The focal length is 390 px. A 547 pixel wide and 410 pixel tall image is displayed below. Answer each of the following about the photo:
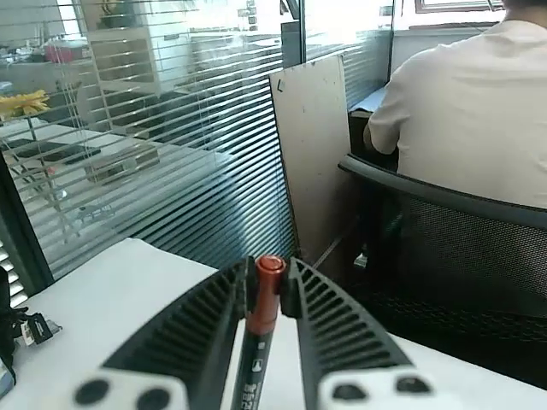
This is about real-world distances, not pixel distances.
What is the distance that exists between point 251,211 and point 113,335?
66.1 centimetres

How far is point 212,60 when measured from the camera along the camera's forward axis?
0.94 meters

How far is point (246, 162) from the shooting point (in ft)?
3.66

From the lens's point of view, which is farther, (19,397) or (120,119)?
(120,119)

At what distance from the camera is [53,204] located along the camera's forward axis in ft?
2.25

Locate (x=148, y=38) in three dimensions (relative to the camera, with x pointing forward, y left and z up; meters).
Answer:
(0.783, 0.242, 0.325)

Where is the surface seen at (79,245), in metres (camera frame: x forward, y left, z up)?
(0.735, 0.357, -0.087)

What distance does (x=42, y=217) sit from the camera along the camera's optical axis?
67.0 centimetres

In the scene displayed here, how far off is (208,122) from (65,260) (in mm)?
455

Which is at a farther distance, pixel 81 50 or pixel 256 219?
pixel 256 219

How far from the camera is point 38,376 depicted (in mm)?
502

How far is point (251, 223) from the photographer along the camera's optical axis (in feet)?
3.87

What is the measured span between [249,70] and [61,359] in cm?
80.9

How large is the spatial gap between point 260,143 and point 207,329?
107.3 centimetres

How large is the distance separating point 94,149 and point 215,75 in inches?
14.39

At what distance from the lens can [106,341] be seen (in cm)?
54.3

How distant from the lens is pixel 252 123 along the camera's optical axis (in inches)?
43.52

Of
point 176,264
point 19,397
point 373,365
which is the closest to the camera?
point 373,365

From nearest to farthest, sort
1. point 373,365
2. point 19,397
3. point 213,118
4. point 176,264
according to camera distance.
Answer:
point 373,365 < point 19,397 < point 176,264 < point 213,118

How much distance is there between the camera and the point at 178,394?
7.5cm

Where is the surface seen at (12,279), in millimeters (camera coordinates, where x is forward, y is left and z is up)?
(620, 409, -128)

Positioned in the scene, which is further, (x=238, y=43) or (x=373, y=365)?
(x=238, y=43)

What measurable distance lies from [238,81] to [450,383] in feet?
2.74
